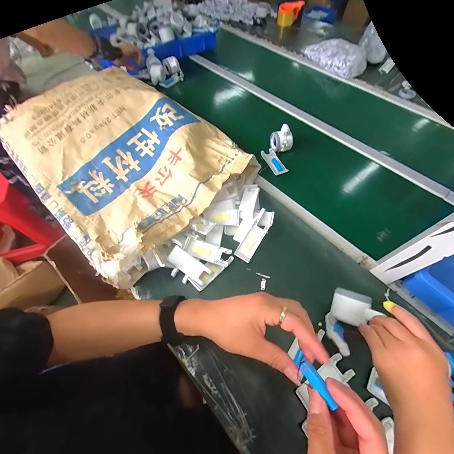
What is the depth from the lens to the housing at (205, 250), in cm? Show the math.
Opposite edges: (184, 244), (233, 260)
Real size parallel to the image plane ~ 11.3 cm
Apparent size = sqrt((233 - 184)**2 + (260 - 244)**2) = 52 px
Focal length ~ 220 px
Depth = focal length * real size / apparent size = 220 * 11.3 / 52 = 47.8 cm
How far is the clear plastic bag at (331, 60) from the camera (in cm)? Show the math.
Opposite edges: (306, 46), (363, 72)
Real size parallel to the image plane ~ 27.4 cm
Apparent size = sqrt((363 - 306)**2 + (72 - 46)**2) = 63 px
Depth = focal length * real size / apparent size = 220 * 27.4 / 63 = 95.7 cm
